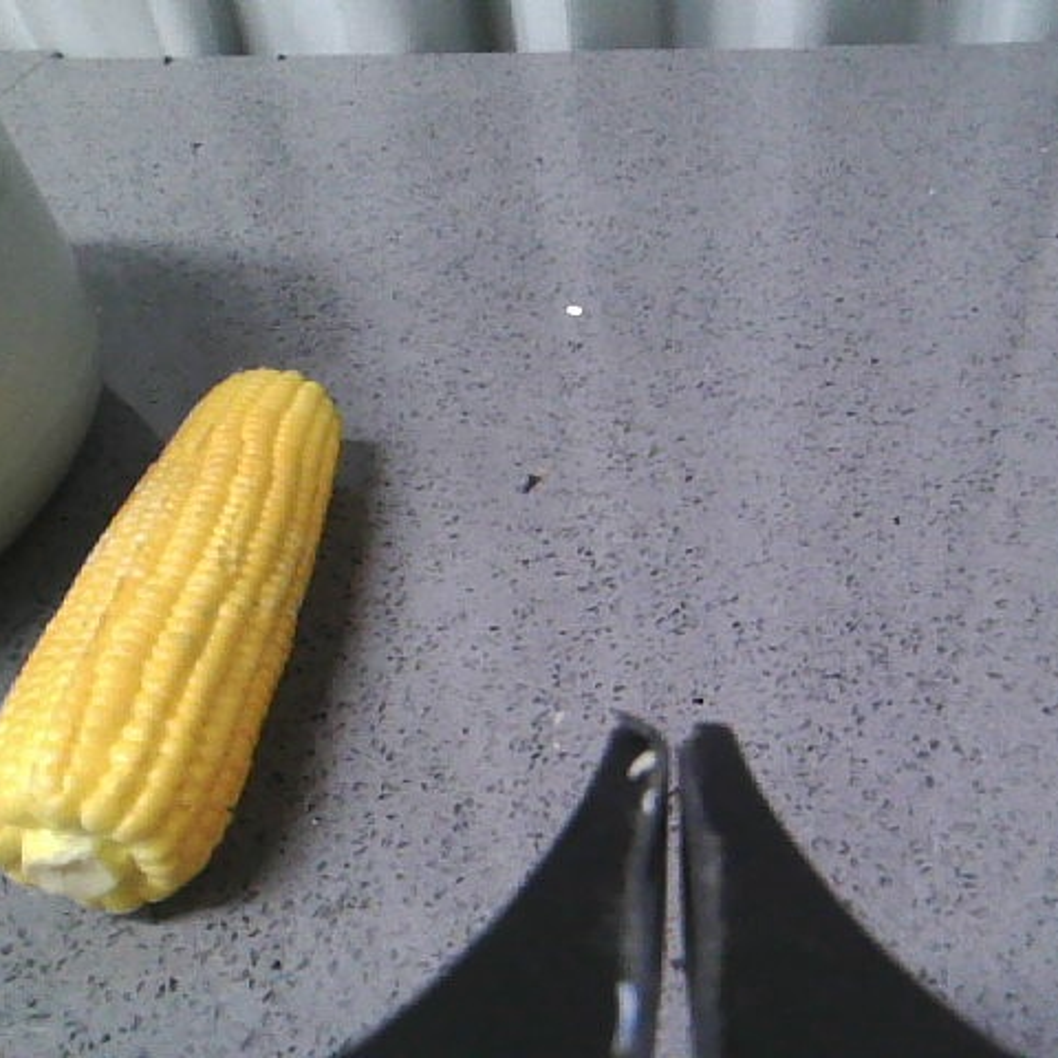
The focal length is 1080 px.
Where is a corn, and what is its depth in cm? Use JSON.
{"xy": [111, 770], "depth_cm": 21.4}
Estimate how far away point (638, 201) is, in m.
0.468
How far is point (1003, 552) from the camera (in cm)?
30.8
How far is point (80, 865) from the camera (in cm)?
21.6
